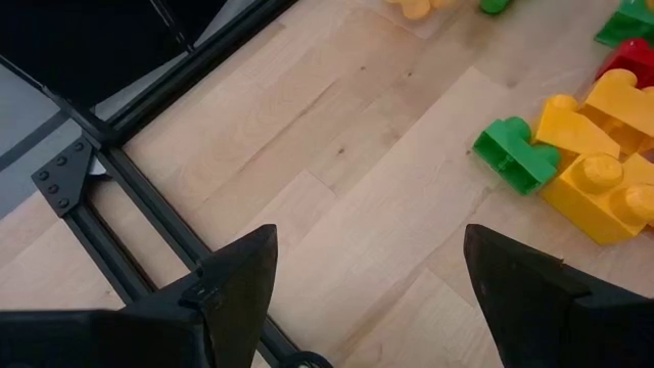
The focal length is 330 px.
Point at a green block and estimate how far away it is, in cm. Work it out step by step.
Location: (523, 163)
Edge pixels: (489, 126), (548, 180)
Apparent size = √((548 - 489)² + (180 - 126)²) = 80 px
True size ≈ 6.3 cm
Distance = focal length · true size / apparent size = 330 · 6.3 / 80 = 26.0 cm
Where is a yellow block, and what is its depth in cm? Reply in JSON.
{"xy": [600, 193], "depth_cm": 24.5}
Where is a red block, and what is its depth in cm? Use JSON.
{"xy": [632, 56], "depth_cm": 29.6}
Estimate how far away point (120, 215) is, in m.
0.31
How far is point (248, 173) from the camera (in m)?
0.32
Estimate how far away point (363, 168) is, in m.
0.31
